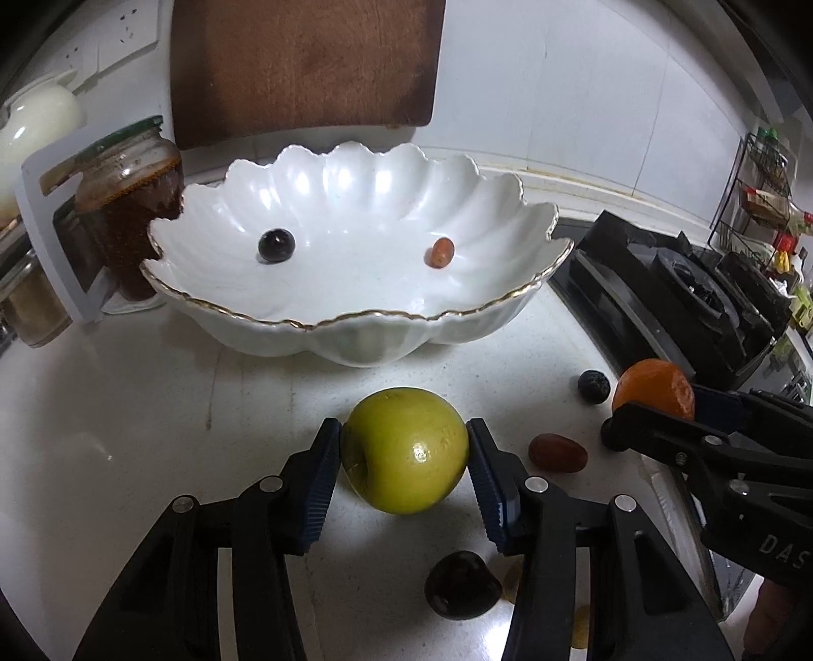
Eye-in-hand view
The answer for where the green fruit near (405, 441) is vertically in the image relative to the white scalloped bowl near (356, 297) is down.
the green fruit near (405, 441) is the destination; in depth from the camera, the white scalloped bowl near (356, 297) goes closer
